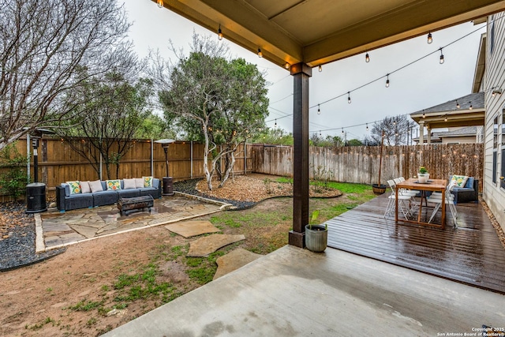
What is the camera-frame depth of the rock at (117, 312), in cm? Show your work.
Opposite edges: (106, 312), (127, 313)
True size across the view ≈ 19.4 cm
Size in the image = √((127 - 106)² + (313 - 312)²) = 21 px
Focal length ≈ 230 px
Distance from the camera = focal length · true size / size in the image = 230 · 19.4 / 21 = 212.5 cm
